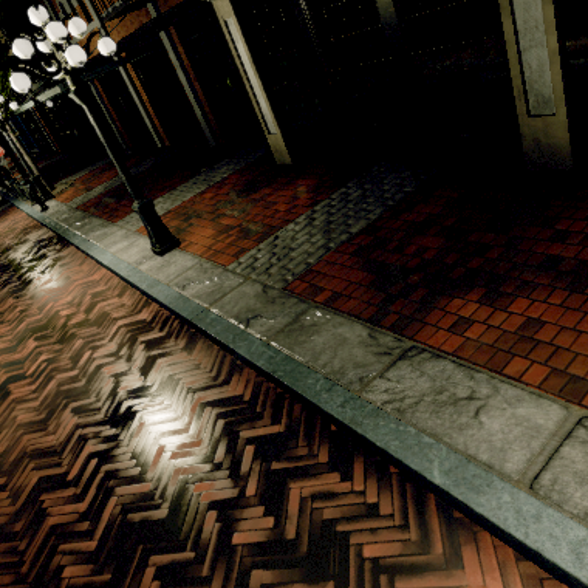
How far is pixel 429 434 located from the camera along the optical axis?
3.22 m

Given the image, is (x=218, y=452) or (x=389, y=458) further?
(x=218, y=452)

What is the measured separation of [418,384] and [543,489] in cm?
105

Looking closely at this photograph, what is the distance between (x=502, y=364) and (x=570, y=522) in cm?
117

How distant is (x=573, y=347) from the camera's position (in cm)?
340

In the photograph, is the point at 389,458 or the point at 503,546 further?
the point at 389,458

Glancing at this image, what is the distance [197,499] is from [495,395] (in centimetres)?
219

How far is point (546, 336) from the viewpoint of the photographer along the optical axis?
356 cm

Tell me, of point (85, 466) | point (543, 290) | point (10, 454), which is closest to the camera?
point (543, 290)

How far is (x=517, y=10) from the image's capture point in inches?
186

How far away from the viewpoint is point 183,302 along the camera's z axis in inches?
236

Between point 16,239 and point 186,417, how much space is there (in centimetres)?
1145

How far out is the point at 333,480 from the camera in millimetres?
3369

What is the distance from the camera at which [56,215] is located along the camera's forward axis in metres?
13.2

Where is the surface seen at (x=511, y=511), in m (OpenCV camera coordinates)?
(1.10, 1.10, 2.66)

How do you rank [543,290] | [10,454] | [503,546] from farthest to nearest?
1. [10,454]
2. [543,290]
3. [503,546]

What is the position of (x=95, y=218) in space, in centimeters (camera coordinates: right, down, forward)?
(-465, -177, 1127)

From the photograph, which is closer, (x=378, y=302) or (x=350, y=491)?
(x=350, y=491)

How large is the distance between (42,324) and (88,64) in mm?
13720

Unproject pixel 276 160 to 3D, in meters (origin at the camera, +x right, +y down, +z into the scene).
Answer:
(-0.36, -2.63, 9.48)

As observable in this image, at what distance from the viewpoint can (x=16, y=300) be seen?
8866 millimetres

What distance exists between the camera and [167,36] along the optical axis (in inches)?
465

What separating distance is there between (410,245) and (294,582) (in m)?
3.38
